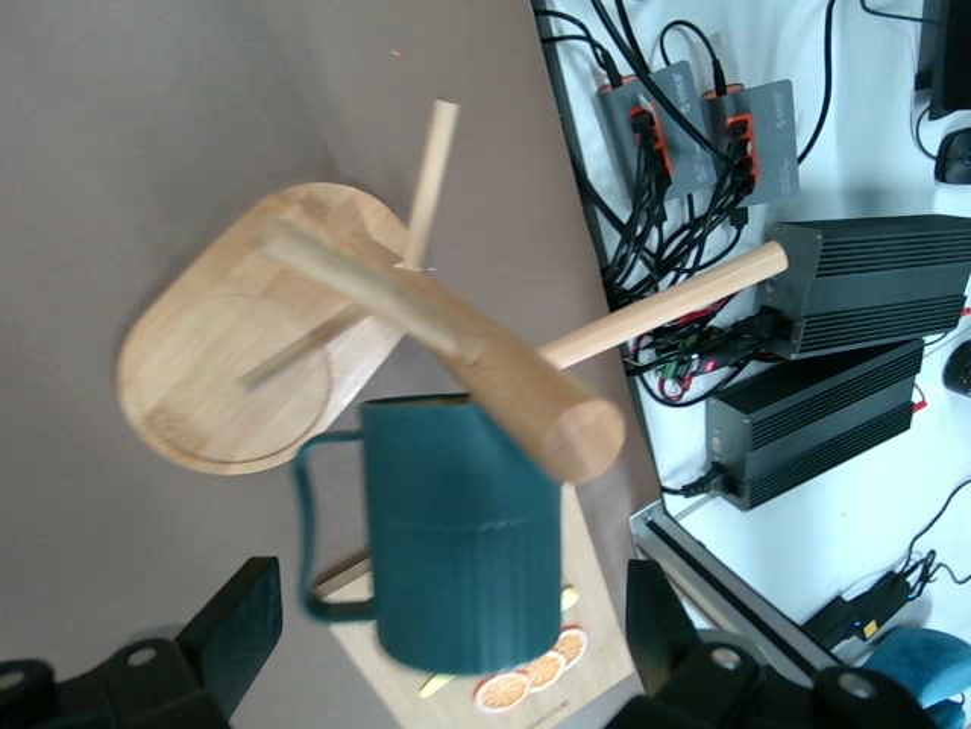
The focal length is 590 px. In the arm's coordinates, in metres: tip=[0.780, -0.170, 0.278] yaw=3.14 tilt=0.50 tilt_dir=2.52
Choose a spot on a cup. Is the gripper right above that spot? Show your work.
Cup: pixel (455, 533)
Spot straight below the gripper: (406, 508)
Gap right in the picture ≈ 0.014 m
Gap up in the picture ≈ -0.008 m
Picture right, in the arm's axes = (cos(yaw), sin(yaw)) = (cos(3.14), sin(3.14)) = (-1.000, 0.002)
Picture up, in the arm's axes = (-sin(yaw), cos(yaw)) = (-0.002, -1.000)
Move = gap right · picture right + gap up · picture up = 0.014 · (-1.000, 0.002) + (-0.008) · (-0.002, -1.000) = (-0.014, 0.008) m
New position = tip + move = (0.780, -0.170) + (-0.014, 0.008) = (0.766, -0.162) m
Distance to move = √((-0.014)² + 0.008²) = 0.016 m
Lined up (within 0.02 m)? 0.016 < 0.02, so yes
